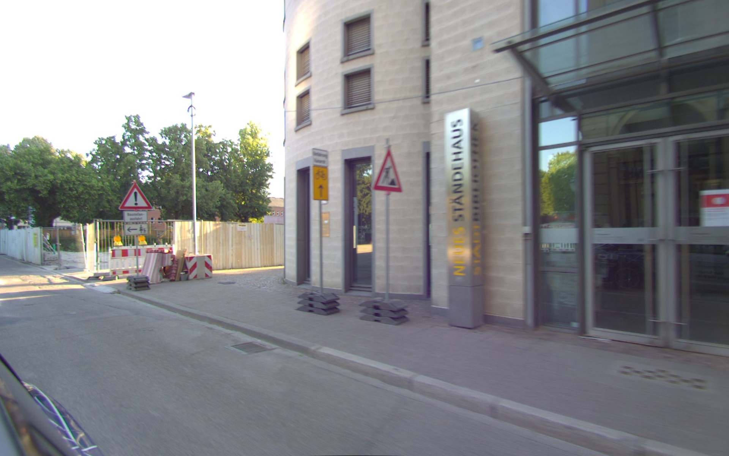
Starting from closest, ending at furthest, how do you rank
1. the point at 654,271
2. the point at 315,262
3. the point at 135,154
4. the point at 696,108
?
the point at 654,271
the point at 696,108
the point at 315,262
the point at 135,154

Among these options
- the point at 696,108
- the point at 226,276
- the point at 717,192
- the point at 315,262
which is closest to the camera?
the point at 717,192

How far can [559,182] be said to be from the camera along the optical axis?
5.59 m

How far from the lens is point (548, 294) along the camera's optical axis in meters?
5.67

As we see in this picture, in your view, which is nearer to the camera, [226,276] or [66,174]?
[226,276]

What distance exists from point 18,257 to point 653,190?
112ft

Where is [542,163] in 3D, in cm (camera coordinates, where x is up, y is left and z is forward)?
(92, -276, 572)

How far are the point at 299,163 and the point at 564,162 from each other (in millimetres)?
6462

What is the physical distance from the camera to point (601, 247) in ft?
17.3

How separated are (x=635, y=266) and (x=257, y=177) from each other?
220ft

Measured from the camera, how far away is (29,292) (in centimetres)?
1019

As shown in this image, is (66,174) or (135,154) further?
(135,154)

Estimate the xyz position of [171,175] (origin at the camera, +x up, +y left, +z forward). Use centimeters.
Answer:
(636, 2388, 4822)

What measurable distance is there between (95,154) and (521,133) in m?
58.4

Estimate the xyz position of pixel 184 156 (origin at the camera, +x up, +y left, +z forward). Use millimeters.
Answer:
(8292, 21344, 46334)

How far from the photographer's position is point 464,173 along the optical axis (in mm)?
5861

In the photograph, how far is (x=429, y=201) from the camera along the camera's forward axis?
8.17m

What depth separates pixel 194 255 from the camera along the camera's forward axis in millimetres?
15278

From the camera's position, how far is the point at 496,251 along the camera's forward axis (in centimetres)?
593

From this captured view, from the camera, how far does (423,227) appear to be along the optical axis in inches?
316

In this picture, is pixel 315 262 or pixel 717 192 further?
pixel 315 262

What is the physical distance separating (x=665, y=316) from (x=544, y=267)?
5.45 metres

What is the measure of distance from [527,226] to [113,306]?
8769mm
